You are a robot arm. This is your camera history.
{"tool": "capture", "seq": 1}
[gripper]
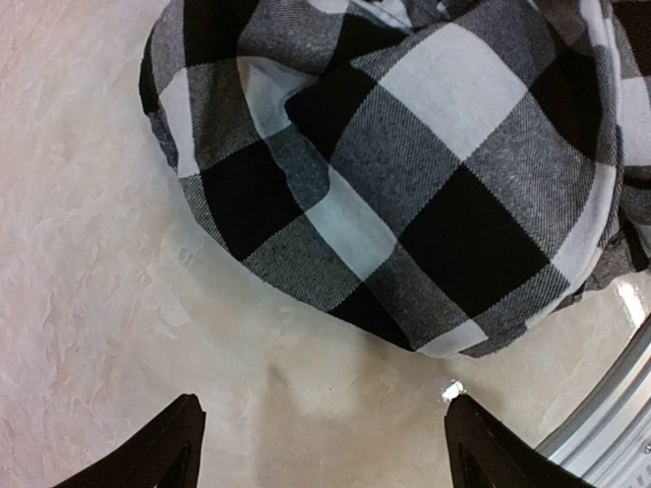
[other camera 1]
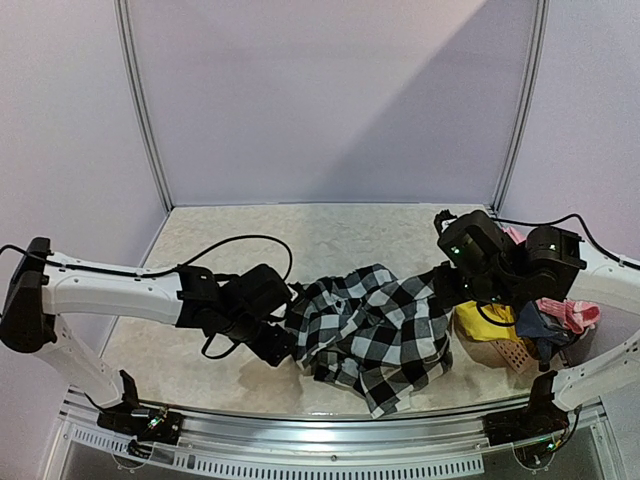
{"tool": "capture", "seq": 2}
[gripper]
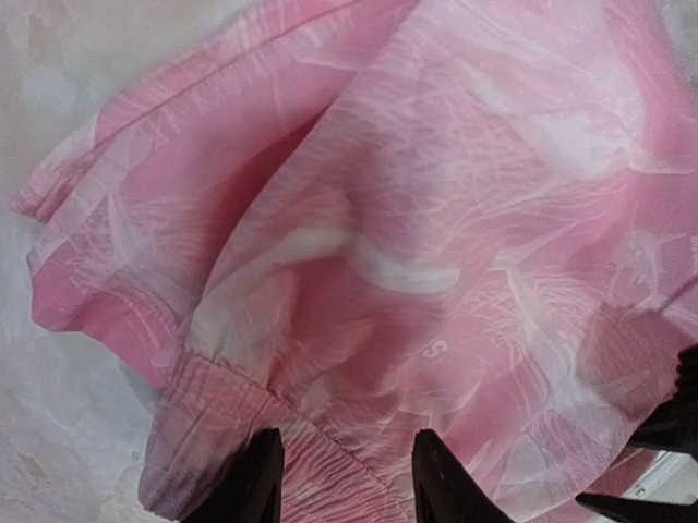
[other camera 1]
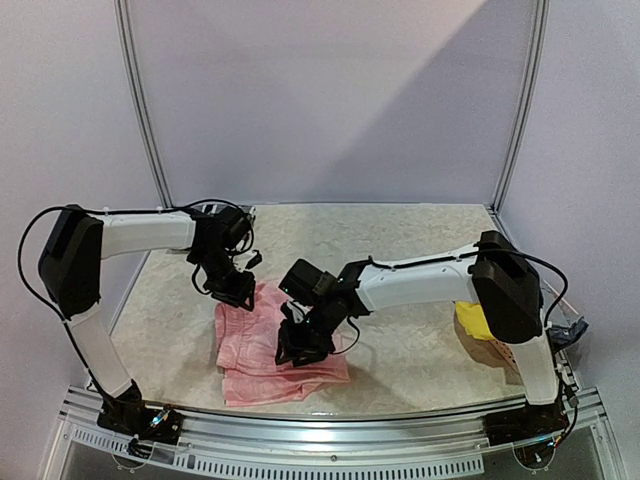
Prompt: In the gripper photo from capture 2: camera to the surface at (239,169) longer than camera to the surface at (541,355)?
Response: no

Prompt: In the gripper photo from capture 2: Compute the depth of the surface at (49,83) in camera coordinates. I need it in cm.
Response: 9 cm.

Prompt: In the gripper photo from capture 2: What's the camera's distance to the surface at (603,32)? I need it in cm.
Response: I'd estimate 11 cm.

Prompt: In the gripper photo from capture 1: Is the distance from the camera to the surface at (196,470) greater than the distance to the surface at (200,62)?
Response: no

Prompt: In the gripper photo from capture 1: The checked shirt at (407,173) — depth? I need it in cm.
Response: The checked shirt at (407,173) sits about 11 cm away.

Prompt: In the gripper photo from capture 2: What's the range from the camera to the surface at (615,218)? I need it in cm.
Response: 13 cm, roughly.

